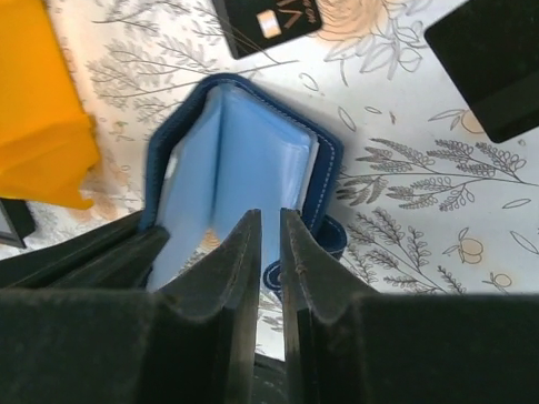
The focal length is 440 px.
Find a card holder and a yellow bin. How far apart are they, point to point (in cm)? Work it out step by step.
Card holder: pixel (245, 152), depth ≈ 21.2 cm
Yellow bin: pixel (5, 124), depth ≈ 25.0 cm
Offset across the image ≈ 14.3 cm
Depth offset = 25.0 - 21.2 = 3.8 cm
Distance = √(offset across the image² + depth offset²) = √(14.3² + 3.8²) = 14.8 cm
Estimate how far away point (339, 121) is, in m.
0.204
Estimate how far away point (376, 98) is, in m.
0.190
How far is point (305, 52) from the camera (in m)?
0.198
